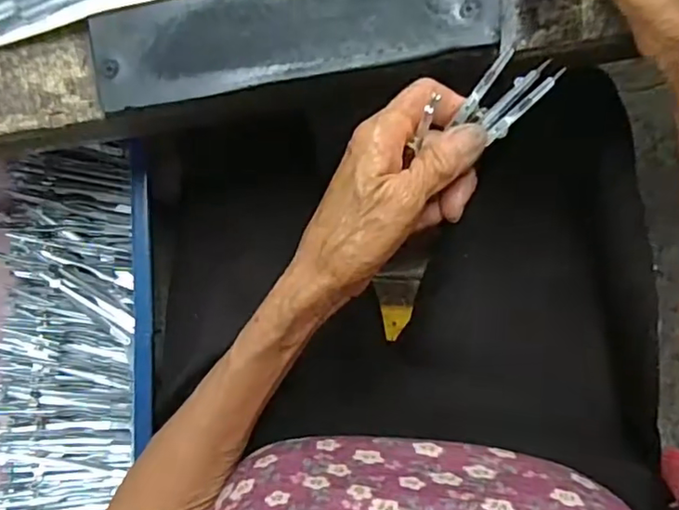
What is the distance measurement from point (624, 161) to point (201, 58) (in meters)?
0.30

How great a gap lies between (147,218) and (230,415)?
0.632ft

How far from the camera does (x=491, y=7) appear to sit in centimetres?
33.0

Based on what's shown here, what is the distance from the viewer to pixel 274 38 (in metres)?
0.33

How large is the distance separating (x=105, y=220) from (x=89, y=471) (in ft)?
0.67

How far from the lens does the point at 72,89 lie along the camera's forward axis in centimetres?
32.6

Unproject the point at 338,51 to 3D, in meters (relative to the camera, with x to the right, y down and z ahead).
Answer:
(-0.003, -0.106, 0.323)

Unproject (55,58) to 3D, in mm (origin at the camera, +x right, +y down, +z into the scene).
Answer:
(-164, -113, 327)

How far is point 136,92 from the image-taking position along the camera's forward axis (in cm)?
31.7

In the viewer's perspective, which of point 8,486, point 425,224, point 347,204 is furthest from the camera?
point 8,486

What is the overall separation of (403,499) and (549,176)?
277 mm

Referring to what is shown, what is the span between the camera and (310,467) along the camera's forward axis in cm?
29.9

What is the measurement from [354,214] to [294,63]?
0.10 metres

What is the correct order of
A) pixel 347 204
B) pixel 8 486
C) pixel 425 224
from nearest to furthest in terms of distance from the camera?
pixel 347 204 → pixel 425 224 → pixel 8 486

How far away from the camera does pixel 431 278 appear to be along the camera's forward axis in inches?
19.87

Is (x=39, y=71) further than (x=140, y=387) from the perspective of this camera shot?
No

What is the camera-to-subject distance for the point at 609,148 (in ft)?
1.48

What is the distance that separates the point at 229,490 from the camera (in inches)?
11.95

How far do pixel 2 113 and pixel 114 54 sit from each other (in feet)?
0.25

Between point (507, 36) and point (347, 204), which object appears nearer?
point (347, 204)

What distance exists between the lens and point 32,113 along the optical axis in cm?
32.4

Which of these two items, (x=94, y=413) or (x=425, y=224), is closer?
(x=425, y=224)

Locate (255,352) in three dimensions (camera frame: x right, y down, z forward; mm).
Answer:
(-43, 50, 290)
